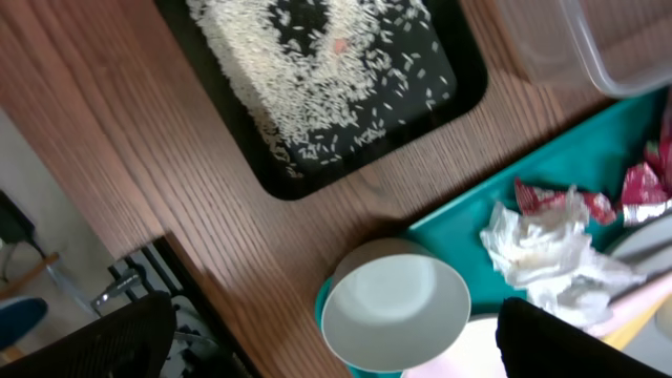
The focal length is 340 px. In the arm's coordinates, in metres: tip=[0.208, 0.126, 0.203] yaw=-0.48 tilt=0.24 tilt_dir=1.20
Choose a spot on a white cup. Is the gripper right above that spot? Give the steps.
White cup: pixel (397, 306)
Going straight down, the gripper lands at: (341, 183)
Error right in the image ≈ 0.055 m
Error up in the image ≈ -0.123 m
Image right, in the arm's axes = (cos(yaw), sin(yaw)) = (cos(-0.48), sin(-0.48)) = (0.887, -0.462)
Image up, in the arm's axes = (-sin(yaw), cos(yaw)) = (0.462, 0.887)
Move = error right · image right + error up · image up = 0.055 · (0.887, -0.462) + (-0.123) · (0.462, 0.887) = (-0.008, -0.135) m
Goal = tip + move = (0.208, 0.126) + (-0.008, -0.135) = (0.200, -0.009) m
Distance to move = √((-0.008)² + (-0.135)²) = 0.135 m
Lined up (within 0.02 m)? 0.135 ≥ 0.02, so no
